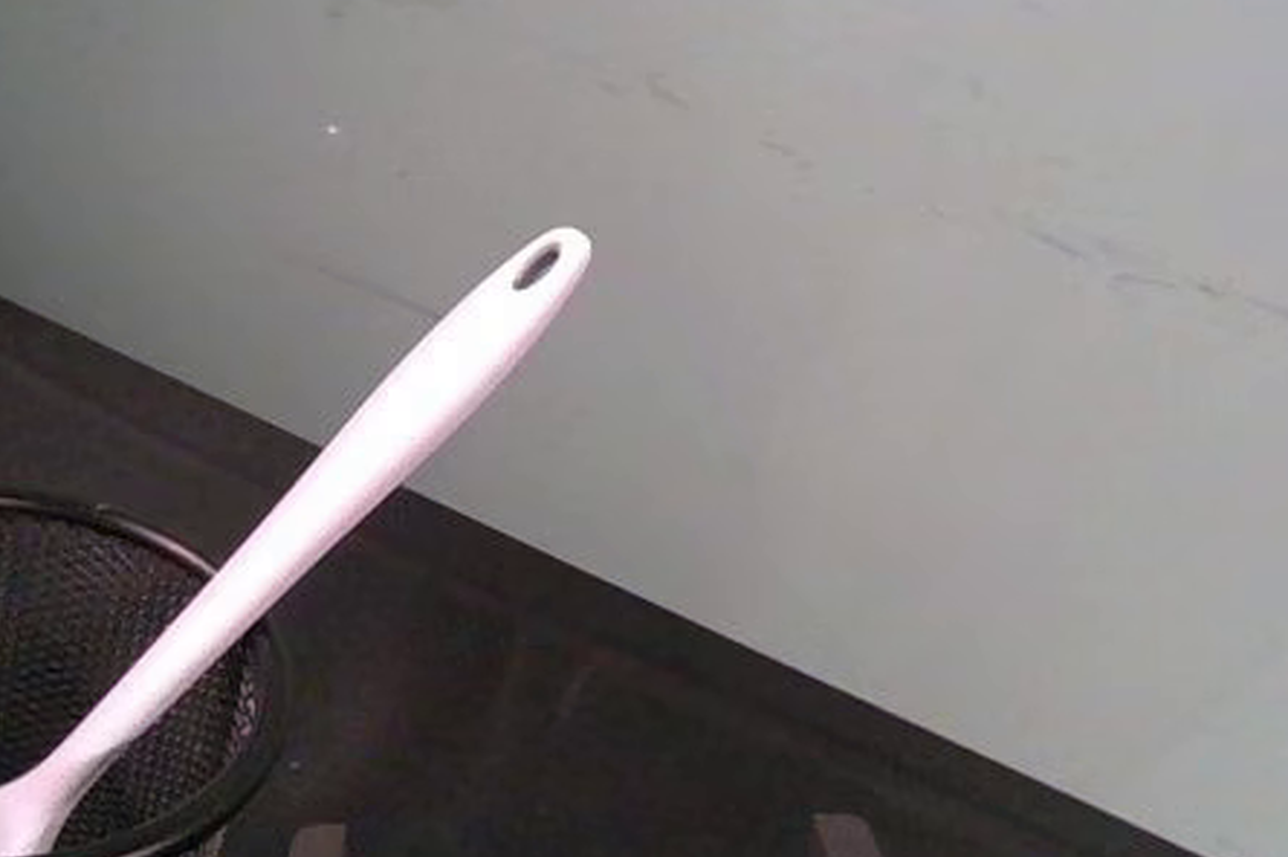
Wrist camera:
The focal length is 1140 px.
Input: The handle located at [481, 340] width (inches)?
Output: 0.5 inches
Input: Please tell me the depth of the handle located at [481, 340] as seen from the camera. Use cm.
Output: 18.9 centimeters
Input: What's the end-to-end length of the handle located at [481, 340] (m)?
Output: 0.127 meters
